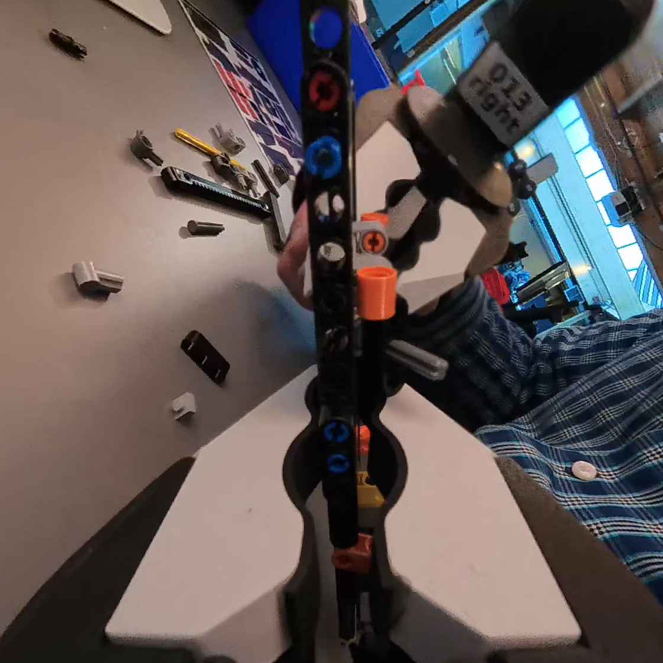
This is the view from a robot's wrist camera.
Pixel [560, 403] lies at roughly 319 millimetres from the camera.
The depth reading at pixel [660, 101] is 5003 millimetres.
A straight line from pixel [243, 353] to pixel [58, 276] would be 91 millimetres long.
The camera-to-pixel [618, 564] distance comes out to 66 millimetres.
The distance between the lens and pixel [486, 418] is 389 millimetres.
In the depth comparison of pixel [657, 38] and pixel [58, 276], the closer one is pixel [58, 276].
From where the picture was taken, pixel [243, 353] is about 240 millimetres away.
